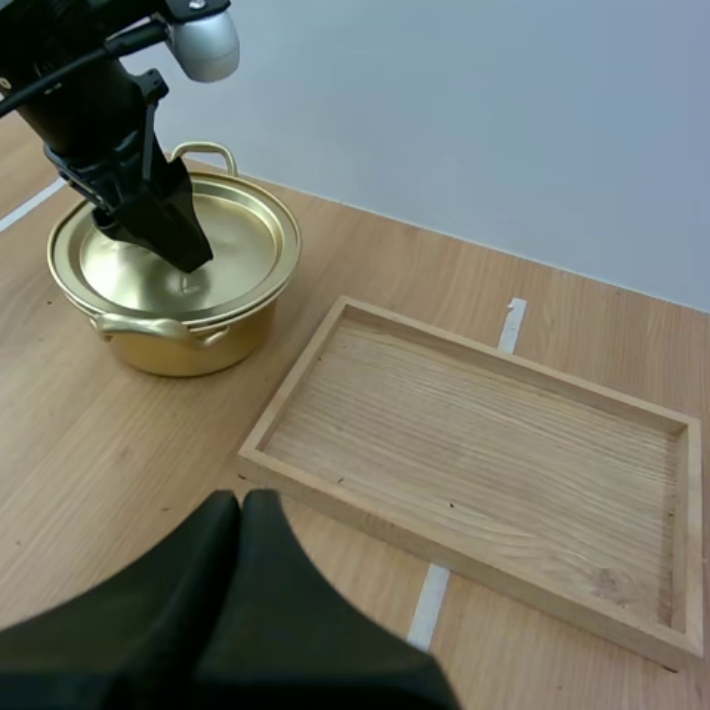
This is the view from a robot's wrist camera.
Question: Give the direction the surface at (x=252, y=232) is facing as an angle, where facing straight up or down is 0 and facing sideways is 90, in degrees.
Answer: 9°

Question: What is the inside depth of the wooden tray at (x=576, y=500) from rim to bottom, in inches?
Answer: 0.6in

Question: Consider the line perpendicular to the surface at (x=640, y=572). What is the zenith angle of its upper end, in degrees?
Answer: 1°

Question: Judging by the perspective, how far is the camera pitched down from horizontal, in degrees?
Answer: 48°

